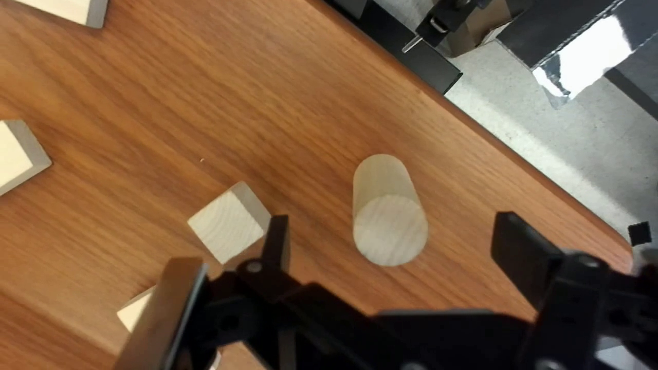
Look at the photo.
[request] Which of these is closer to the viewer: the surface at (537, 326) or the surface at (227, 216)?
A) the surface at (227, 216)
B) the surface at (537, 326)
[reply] B) the surface at (537, 326)
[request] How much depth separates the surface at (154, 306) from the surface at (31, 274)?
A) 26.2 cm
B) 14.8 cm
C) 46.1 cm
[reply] B) 14.8 cm
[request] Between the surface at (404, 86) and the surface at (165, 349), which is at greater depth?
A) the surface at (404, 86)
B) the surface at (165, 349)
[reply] A) the surface at (404, 86)
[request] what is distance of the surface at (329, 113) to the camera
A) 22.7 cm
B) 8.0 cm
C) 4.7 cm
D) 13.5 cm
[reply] A) 22.7 cm
